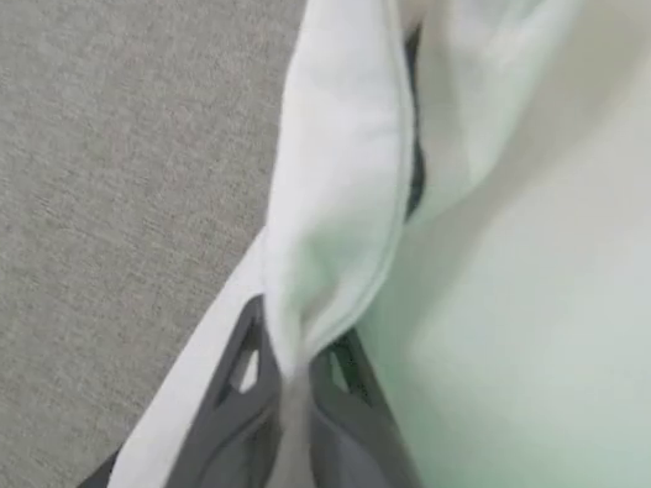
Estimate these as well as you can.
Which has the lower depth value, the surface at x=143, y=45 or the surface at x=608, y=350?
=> The surface at x=608, y=350, it seems.
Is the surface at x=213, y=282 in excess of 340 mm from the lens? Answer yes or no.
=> No.
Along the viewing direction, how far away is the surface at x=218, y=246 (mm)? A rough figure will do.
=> 170 mm or so.
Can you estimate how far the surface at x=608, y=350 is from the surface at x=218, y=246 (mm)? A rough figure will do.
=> Just about 100 mm.
